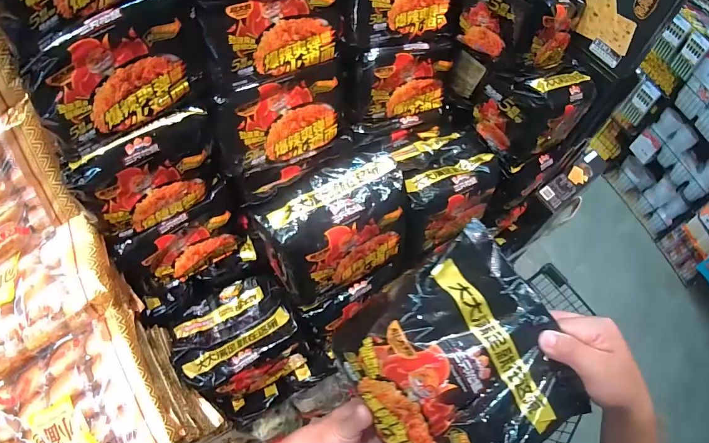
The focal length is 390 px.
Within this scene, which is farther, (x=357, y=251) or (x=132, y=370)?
(x=357, y=251)

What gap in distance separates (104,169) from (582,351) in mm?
534

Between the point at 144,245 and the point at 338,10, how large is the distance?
0.428m

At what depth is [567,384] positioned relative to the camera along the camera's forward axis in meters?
0.286

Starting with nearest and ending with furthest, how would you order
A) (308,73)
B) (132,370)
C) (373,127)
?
1. (132,370)
2. (308,73)
3. (373,127)

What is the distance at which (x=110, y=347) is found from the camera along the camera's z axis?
392 mm

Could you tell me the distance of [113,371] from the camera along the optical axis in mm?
380

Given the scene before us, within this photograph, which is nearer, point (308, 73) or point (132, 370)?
point (132, 370)

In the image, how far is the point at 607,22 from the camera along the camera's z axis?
0.499 m

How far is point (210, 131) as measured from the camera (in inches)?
18.29

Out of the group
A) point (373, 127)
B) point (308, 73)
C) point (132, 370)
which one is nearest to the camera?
point (132, 370)

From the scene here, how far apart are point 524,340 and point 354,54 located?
1.450 ft

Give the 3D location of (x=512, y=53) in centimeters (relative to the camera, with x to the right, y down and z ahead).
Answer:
(22.8, -26.1, 50.3)

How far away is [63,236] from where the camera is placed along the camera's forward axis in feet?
1.364

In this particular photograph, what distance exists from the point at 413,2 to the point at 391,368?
495 mm

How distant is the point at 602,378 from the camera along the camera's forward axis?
0.844ft

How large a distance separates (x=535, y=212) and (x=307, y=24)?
0.647m

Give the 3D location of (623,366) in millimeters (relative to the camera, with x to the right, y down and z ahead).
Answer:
(233, 119, 255)

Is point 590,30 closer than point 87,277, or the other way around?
point 87,277

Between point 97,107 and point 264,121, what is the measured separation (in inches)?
8.96

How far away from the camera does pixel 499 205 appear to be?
0.689 meters

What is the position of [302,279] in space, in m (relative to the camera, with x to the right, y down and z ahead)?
(-0.073, 0.080, 0.531)

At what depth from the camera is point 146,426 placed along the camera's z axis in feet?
1.161
